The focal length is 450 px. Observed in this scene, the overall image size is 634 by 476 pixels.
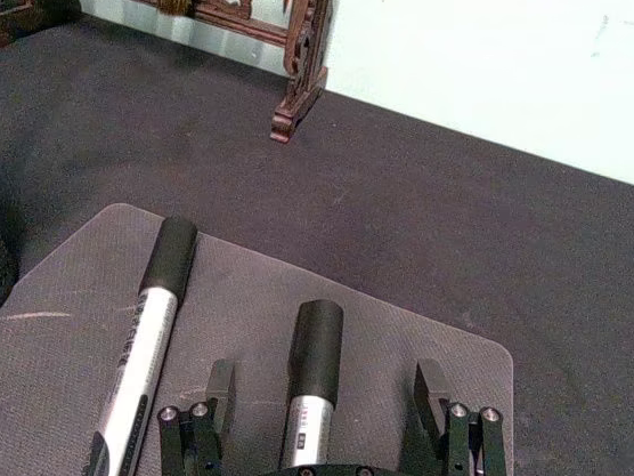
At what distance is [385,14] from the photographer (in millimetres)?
341

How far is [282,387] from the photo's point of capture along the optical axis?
0.627 ft

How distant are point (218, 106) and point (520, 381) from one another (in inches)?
10.75

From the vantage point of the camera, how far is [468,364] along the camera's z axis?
0.707ft

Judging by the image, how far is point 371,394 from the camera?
0.20 meters

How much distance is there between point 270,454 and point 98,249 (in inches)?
5.19

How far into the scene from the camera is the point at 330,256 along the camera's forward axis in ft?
0.82

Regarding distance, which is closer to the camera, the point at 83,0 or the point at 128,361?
the point at 128,361

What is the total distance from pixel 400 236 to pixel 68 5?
371 mm

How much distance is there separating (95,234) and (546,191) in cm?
30.6

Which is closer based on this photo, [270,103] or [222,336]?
[222,336]

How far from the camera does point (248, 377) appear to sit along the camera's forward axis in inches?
7.53

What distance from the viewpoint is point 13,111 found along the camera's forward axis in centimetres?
29.5

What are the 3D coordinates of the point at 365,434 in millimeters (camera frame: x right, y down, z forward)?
(20, 80, 184)

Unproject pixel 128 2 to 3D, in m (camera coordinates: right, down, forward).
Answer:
(-0.177, -0.221, 0.410)

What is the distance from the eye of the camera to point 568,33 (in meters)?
0.31

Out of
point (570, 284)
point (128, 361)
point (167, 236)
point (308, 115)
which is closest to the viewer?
point (128, 361)

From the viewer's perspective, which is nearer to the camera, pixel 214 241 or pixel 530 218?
pixel 214 241

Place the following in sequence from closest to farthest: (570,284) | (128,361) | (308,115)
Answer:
(128,361), (570,284), (308,115)

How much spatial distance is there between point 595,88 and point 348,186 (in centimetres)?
19.9

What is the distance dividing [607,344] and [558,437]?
7.1 centimetres

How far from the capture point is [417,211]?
0.29 metres

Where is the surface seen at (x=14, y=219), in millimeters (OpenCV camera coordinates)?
(-159, -10, 230)
